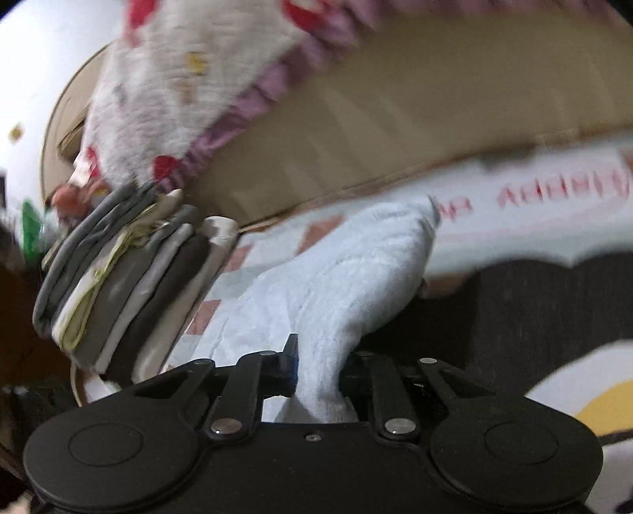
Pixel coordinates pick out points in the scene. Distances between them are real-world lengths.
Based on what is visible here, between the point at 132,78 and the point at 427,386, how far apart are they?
645 mm

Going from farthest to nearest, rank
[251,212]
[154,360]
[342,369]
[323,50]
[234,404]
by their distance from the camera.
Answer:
[251,212] > [154,360] > [323,50] > [342,369] > [234,404]

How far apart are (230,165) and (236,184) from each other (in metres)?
0.047

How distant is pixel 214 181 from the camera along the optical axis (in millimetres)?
549

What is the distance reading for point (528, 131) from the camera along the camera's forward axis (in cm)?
24.0

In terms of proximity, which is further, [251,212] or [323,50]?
[251,212]

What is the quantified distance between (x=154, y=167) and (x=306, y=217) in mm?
390

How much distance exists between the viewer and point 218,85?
347 millimetres

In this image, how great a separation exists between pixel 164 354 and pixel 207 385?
1.499ft

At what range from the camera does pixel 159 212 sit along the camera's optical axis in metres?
0.488

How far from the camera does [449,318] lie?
0.202 metres

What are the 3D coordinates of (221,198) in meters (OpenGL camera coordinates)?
(-0.189, 0.167, -0.584)

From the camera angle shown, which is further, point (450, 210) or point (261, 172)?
point (261, 172)

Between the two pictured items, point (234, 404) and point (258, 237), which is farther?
point (258, 237)

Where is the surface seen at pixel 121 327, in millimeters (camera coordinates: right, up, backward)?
(-318, -82, -416)

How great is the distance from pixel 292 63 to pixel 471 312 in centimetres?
33.5

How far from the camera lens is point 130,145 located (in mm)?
540

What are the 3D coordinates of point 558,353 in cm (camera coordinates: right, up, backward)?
(15.1, -4.6, -13.0)

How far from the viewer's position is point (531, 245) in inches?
7.36

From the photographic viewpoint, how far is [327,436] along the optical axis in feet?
0.184

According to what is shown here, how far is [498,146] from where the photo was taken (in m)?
0.278

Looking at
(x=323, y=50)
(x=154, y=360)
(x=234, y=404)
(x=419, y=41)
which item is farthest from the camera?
(x=154, y=360)

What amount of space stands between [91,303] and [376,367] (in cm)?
47.2
